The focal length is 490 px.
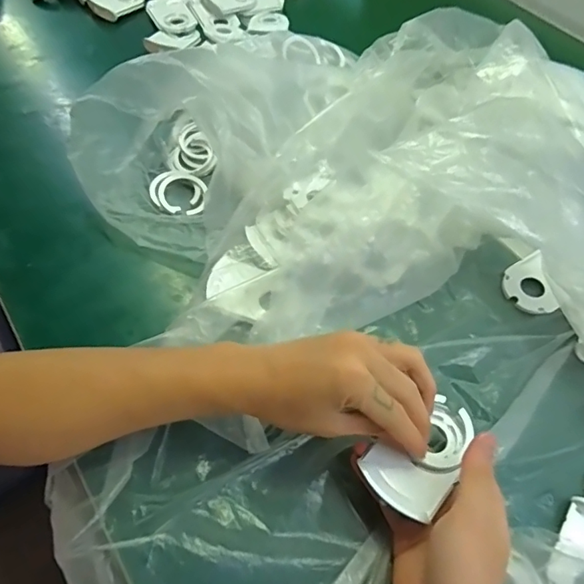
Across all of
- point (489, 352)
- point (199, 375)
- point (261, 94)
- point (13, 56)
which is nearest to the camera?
point (199, 375)

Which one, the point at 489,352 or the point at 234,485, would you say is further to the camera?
the point at 489,352

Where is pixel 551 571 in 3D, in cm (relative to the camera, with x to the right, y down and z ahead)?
(17.6, 19.0, 33.3)

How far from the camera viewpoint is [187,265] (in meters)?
0.462

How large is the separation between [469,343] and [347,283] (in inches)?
4.72

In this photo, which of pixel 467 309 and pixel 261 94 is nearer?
pixel 467 309

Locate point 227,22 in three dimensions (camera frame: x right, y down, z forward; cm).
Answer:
(-9.7, -40.0, 73.1)

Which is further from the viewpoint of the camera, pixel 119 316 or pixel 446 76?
pixel 446 76

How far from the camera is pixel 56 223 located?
1.577ft

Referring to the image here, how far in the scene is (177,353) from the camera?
1.131ft

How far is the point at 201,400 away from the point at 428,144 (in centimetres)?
26.1

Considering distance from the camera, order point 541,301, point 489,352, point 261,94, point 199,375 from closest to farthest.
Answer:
point 199,375
point 489,352
point 541,301
point 261,94

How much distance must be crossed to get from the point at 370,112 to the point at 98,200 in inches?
11.97

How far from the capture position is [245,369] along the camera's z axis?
0.326 metres

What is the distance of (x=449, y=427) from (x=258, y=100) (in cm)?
39.3

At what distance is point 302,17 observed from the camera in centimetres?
88.9

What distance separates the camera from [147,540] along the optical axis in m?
0.312

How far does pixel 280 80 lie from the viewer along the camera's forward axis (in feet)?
1.778

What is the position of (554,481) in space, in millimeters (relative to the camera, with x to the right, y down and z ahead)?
(201, 145, 376)

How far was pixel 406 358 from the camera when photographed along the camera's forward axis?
328mm

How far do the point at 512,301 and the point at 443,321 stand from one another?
7.9 cm

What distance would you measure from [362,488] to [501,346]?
0.177m

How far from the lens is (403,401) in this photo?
311 millimetres
